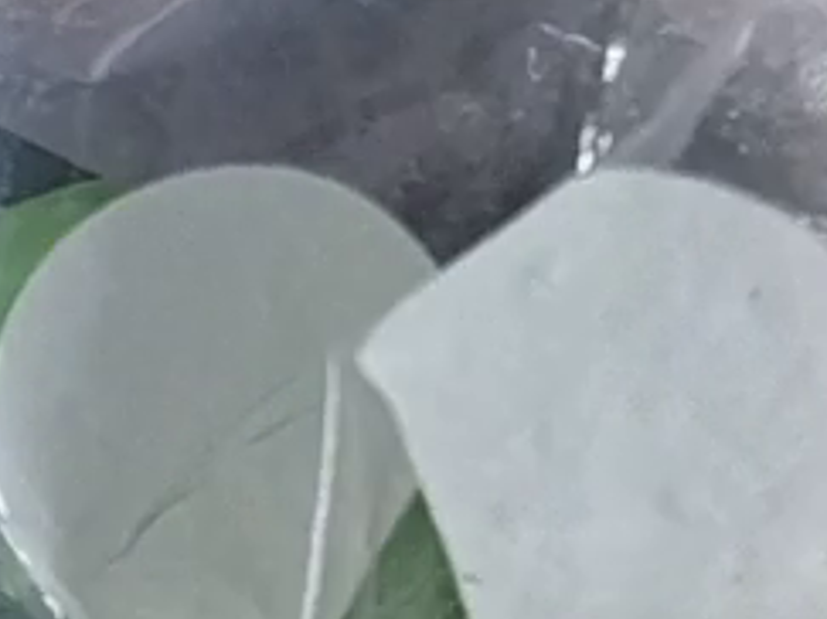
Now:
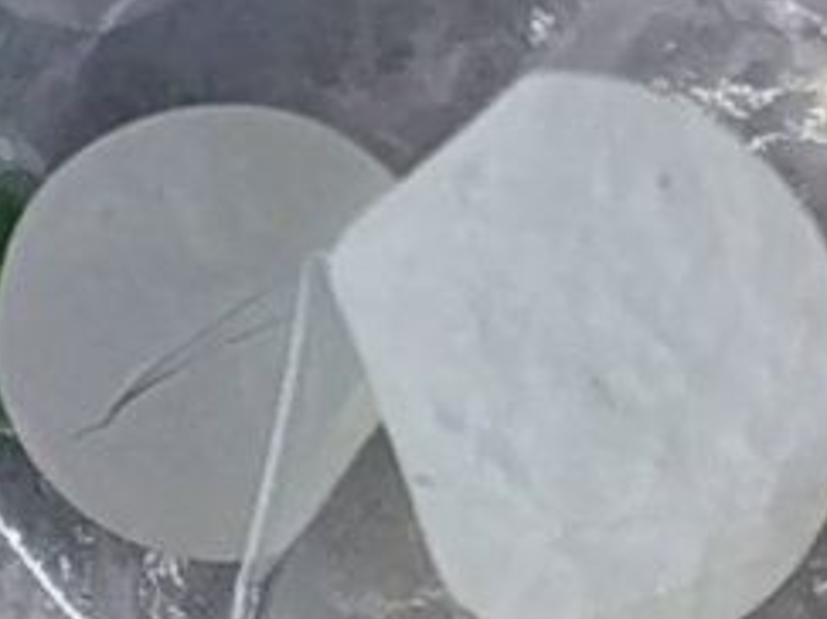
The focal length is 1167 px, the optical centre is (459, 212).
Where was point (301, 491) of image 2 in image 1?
out of view
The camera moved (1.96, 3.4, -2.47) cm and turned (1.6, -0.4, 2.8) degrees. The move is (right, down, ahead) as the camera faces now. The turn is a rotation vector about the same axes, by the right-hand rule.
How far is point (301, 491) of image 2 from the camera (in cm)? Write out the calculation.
Match in image 1: out of view, so can't triangulate
Estimated depth ≈ 12.5 cm
